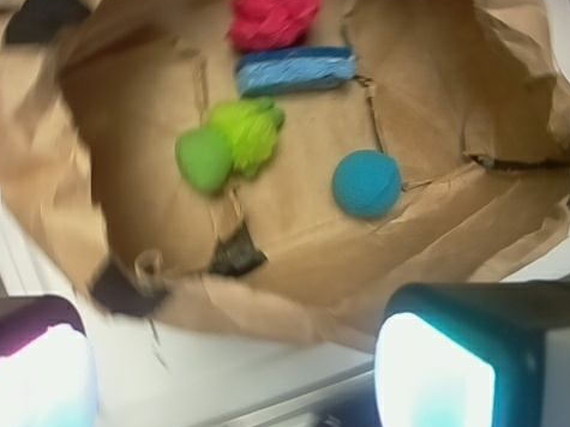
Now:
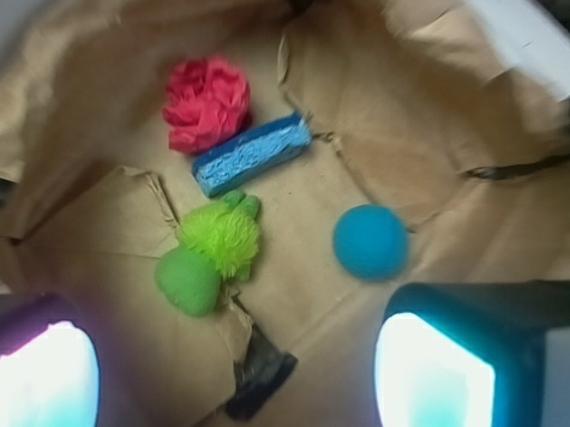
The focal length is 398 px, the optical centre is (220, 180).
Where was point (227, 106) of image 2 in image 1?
[294, 16]
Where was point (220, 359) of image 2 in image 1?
[203, 235]
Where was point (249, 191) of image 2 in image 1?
[278, 103]
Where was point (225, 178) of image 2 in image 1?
[264, 82]
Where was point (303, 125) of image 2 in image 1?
[351, 61]
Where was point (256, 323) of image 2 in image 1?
[244, 216]
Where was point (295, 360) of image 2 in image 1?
[265, 258]
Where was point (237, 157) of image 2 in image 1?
[282, 67]
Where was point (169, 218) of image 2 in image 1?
[199, 102]
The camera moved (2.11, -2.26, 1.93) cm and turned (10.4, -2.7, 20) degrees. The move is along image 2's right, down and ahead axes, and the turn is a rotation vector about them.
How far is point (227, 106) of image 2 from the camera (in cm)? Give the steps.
Same point in image 1: (294, 16)
Lens distortion: small
Corrected for the turn = (294, 16) rotated by (-10.4, 2.7, -20) degrees = (263, 76)
Shift in x = 263 - 227 = 36 px
Pixels from centre = 263 - 220 = 43 px
Depth = (focal length * move right - pixels from centre * move ahead) / shift = (398 * 2.11 - 43 * 1.93) / 36 = (839.78 - 82.99) / 36 = 756.79 / 36 = 21.0 cm
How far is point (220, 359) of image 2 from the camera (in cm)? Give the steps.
Same point in image 1: (203, 235)
Lens distortion: small
Corrected for the turn = (203, 235) rotated by (-10.4, 2.7, -20) degrees = (255, 309)
Shift in y = 309 - 359 = -50 px
Pixels from centre = 309 - 180 = 129 px
Depth = (focal length * move down - pixels from centre * move ahead) / shift = (398 * (-2.26) - 129 * 1.93) / (-50) = (-899.48 - 248.97) / (-50) = -1148.45 / (-50) = 23.0 cm
